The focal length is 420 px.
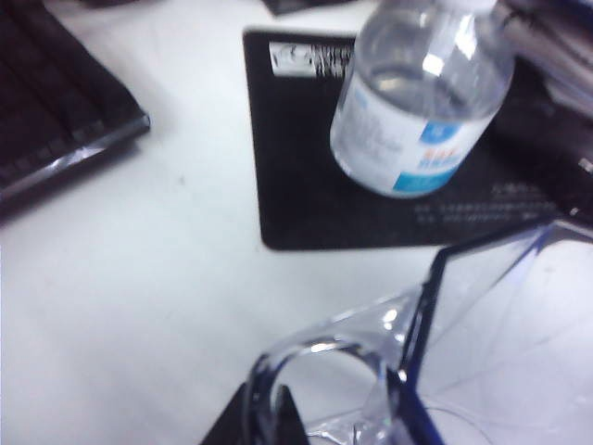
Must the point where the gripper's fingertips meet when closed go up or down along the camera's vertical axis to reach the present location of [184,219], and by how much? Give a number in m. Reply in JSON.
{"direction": "up", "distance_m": 0.040}

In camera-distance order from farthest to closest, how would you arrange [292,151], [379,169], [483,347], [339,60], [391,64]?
[339,60] → [292,151] → [379,169] → [391,64] → [483,347]

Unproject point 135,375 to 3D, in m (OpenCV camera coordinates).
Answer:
(-0.071, 0.064, 0.179)

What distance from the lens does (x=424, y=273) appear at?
23.3cm

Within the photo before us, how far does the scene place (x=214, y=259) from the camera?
0.216 meters

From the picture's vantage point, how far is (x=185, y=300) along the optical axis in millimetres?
201

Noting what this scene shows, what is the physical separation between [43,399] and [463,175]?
0.258 meters

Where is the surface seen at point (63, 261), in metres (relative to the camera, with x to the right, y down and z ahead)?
(-0.115, 0.018, 0.202)

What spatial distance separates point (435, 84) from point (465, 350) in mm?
120

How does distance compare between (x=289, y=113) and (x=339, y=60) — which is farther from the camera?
(x=339, y=60)

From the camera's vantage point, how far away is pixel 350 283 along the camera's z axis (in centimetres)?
22.1

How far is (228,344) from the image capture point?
7.59 inches

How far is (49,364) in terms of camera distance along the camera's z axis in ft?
0.577

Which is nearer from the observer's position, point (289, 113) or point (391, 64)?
point (391, 64)

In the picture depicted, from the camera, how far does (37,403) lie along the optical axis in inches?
6.57

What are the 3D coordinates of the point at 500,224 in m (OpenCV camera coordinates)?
(0.121, 0.001, 0.259)

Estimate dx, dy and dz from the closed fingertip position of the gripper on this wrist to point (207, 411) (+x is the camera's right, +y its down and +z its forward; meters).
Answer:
(-0.031, 0.040, 0.081)

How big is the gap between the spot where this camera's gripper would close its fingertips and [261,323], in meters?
0.107

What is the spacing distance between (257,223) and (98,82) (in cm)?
10.8

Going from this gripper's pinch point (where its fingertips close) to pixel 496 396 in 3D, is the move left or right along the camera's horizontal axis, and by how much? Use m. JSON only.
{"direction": "right", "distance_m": 0.084}

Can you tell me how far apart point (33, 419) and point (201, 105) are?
19.7 centimetres

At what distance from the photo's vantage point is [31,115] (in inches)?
7.78

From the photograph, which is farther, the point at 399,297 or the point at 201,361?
the point at 399,297

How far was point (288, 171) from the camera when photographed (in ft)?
0.839

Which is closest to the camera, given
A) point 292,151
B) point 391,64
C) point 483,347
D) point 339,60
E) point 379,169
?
point 483,347

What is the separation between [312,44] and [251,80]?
7.0 centimetres

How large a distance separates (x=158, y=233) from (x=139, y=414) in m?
0.088
